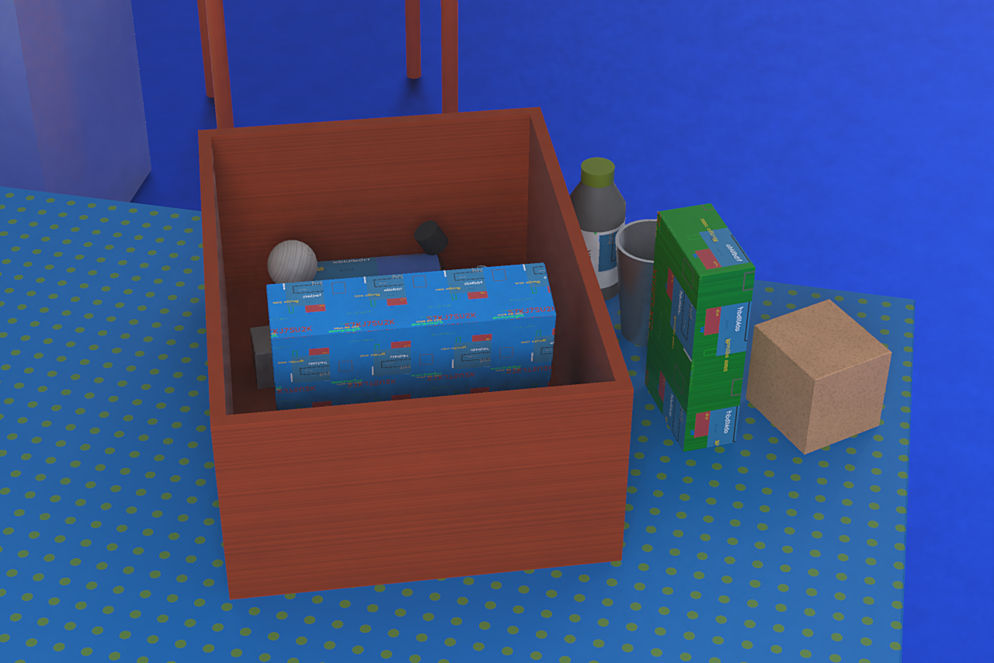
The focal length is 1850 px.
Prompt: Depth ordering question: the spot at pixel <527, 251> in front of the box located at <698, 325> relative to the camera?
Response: no

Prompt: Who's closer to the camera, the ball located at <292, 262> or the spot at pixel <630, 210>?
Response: the ball located at <292, 262>

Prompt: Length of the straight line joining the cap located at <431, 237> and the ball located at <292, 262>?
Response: approx. 13 cm

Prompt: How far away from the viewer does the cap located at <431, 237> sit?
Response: approx. 161 cm

